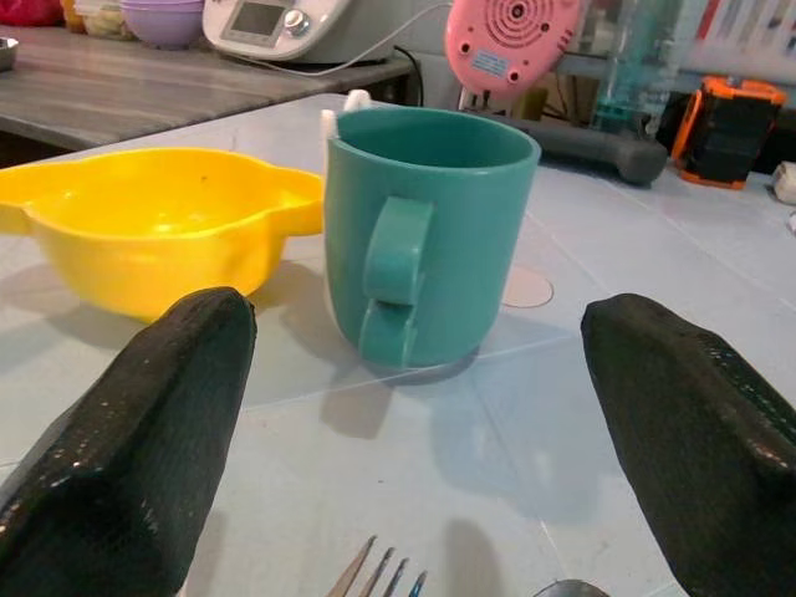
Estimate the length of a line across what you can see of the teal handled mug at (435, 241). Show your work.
Real span ≈ 7.1 cm
Edge pixels: (325, 212), (510, 262)
Span in pixels = √((510 - 325)² + (262 - 212)²) = 192 px
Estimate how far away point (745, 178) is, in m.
0.447
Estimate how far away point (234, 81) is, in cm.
70.3
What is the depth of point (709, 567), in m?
0.066
